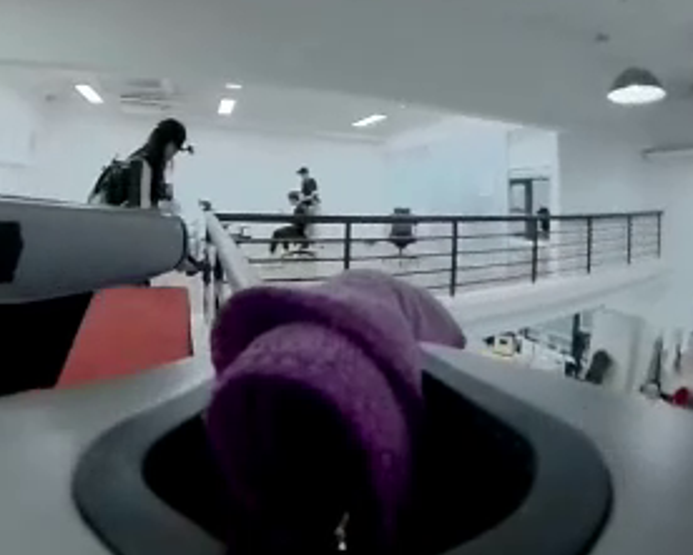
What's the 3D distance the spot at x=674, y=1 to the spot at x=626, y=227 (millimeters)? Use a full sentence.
In the real scene, the spot at x=674, y=1 and the spot at x=626, y=227 are separated by 3717 millimeters, point to point.

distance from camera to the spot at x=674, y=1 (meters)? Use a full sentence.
The range from the camera to the spot at x=674, y=1 is 2.48 meters.

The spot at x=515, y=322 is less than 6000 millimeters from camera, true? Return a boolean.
true

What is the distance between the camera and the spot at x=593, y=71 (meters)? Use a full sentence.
The range from the camera to the spot at x=593, y=71 is 4.14 meters.

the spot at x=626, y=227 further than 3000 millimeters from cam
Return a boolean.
true

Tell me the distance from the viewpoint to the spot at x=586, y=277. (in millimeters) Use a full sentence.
The spot at x=586, y=277 has a depth from the camera of 4824 millimeters.

